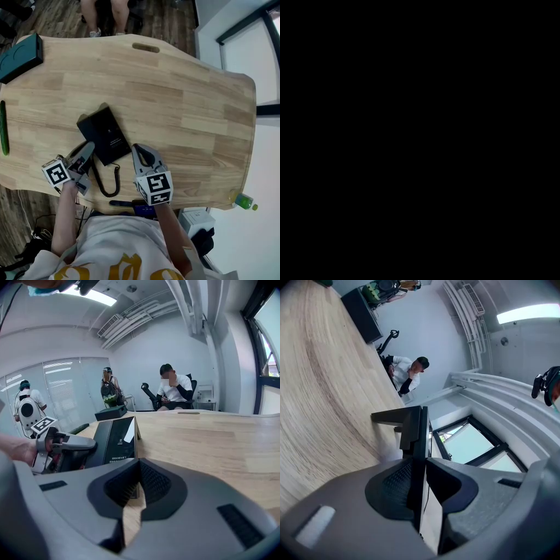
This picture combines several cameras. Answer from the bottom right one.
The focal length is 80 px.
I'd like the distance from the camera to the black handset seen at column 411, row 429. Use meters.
0.114 meters

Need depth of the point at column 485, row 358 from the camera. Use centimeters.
154.9 centimeters

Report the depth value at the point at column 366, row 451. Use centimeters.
9.9 centimeters

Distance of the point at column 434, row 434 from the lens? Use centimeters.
162.9 centimeters

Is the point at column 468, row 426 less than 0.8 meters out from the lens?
no

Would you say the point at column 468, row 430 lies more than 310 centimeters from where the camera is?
no

